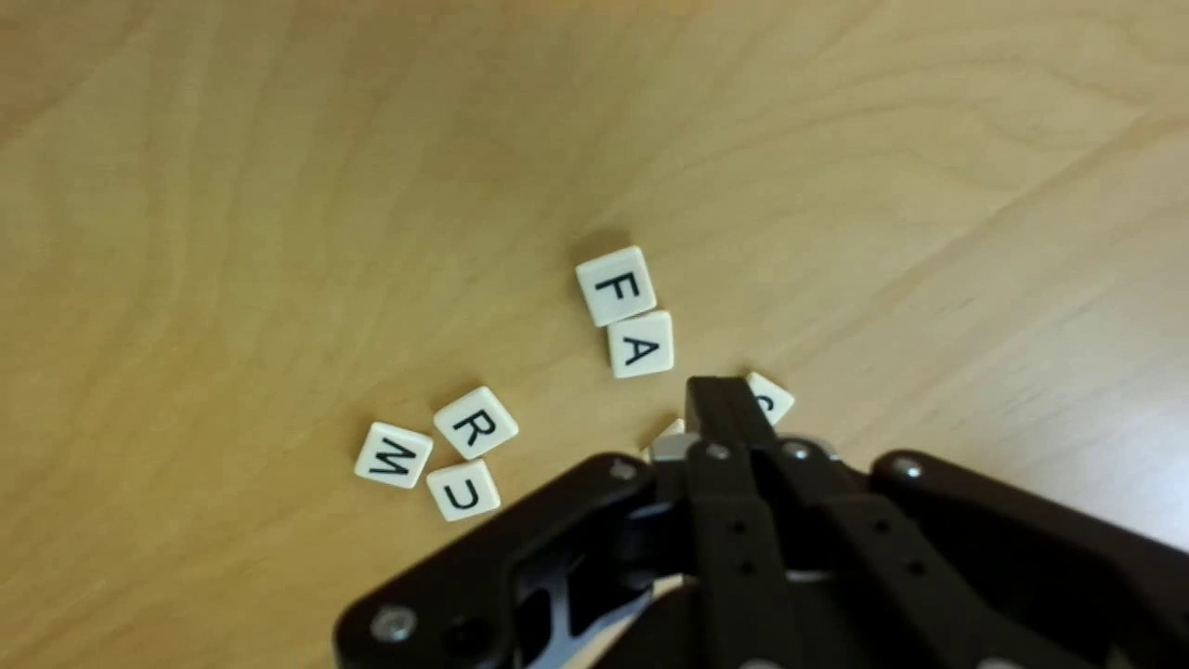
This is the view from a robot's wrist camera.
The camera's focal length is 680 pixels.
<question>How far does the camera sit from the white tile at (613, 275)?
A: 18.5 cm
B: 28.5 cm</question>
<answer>A</answer>
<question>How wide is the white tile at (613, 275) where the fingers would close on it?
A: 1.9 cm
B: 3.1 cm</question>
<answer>A</answer>
